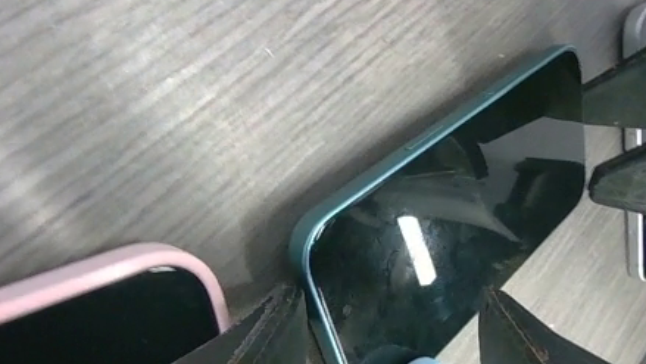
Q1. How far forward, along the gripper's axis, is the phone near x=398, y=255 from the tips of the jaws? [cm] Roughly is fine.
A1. About 2 centimetres along the axis.

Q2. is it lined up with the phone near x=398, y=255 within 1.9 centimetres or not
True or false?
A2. True.

